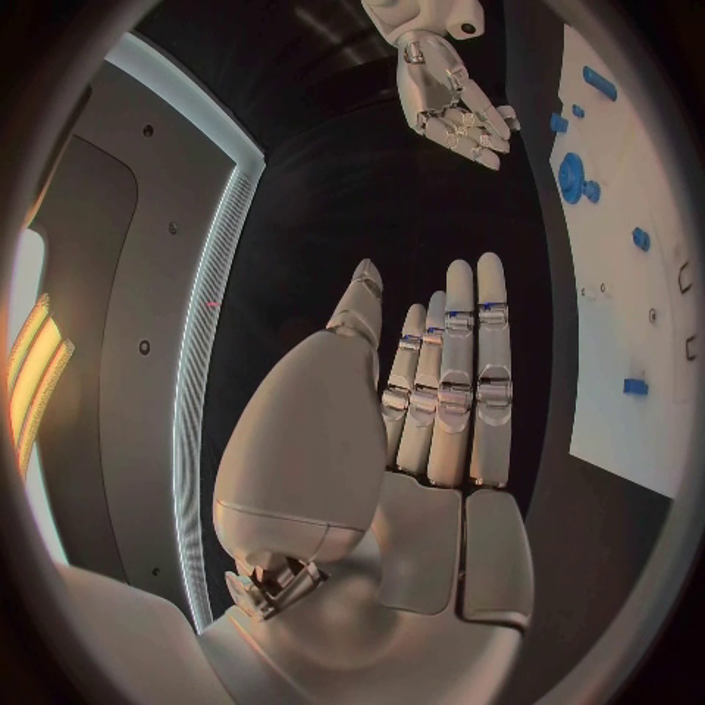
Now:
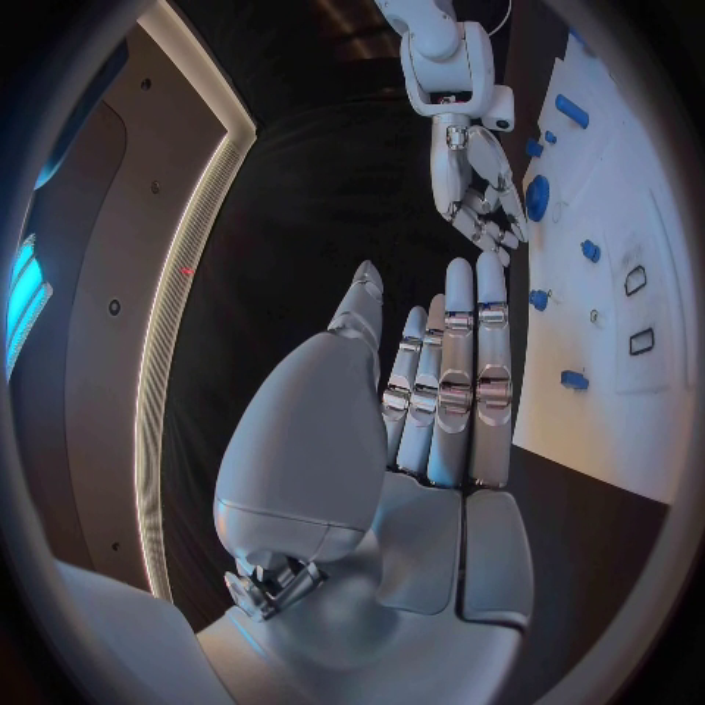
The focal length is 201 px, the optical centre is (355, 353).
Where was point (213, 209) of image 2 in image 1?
[232, 241]
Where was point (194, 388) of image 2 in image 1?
[229, 418]
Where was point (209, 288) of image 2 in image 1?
[236, 319]
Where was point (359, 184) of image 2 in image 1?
[375, 192]
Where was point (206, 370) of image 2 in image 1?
[239, 400]
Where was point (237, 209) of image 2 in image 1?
[255, 237]
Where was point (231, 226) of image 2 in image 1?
[251, 255]
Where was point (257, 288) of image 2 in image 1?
[284, 314]
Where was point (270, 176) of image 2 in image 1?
[284, 200]
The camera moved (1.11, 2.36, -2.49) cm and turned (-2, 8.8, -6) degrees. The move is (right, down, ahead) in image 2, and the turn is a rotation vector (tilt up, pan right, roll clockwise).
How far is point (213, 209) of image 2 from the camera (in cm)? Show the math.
In image 1: (232, 241)
Lens distortion: too large to triangulate
Depth ≈ 100.1 cm
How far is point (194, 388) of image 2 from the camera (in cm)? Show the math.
In image 1: (229, 418)
Lens distortion: too large to triangulate
Depth ≈ 84.1 cm
